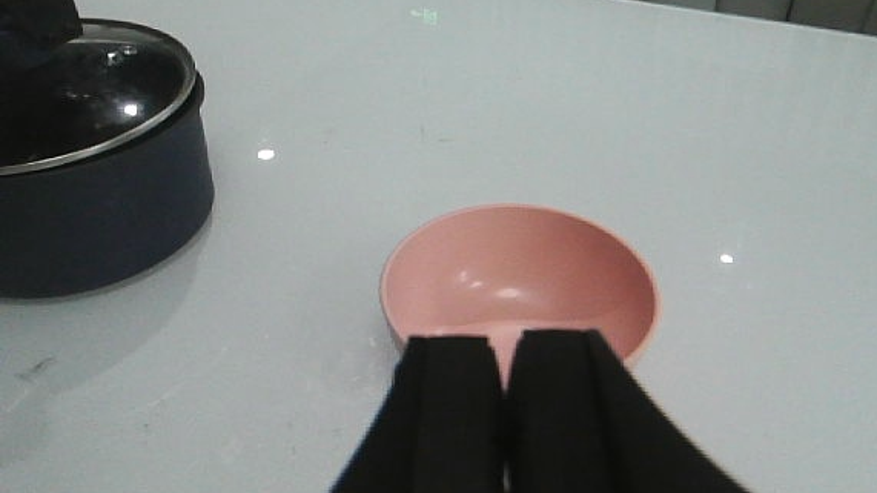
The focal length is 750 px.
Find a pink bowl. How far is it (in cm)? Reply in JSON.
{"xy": [496, 272], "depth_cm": 41.3}
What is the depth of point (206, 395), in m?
0.378
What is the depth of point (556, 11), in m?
0.842
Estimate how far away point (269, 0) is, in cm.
84.0
